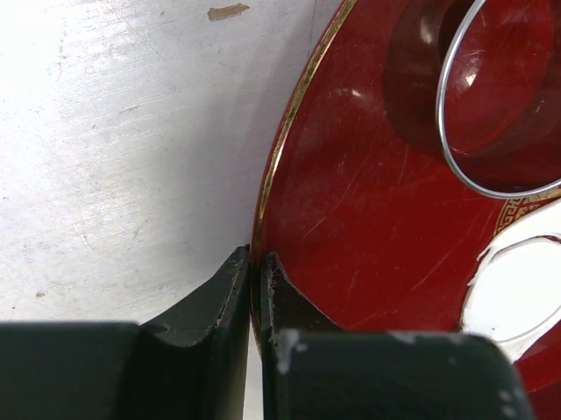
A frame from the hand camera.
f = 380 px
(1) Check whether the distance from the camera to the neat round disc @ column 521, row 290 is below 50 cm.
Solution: yes
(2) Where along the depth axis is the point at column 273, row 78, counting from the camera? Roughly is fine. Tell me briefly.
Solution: Close to 13 cm.
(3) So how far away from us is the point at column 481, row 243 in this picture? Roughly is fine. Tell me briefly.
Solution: Depth: 17 cm.
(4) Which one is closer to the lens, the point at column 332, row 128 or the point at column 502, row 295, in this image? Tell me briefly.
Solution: The point at column 332, row 128.
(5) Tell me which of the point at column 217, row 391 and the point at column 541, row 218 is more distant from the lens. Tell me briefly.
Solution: It's the point at column 541, row 218.
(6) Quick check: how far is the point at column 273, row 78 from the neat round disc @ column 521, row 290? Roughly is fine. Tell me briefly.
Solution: Straight line: 16 cm.
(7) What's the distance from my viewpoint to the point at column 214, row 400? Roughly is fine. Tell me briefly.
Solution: That's 6 cm.
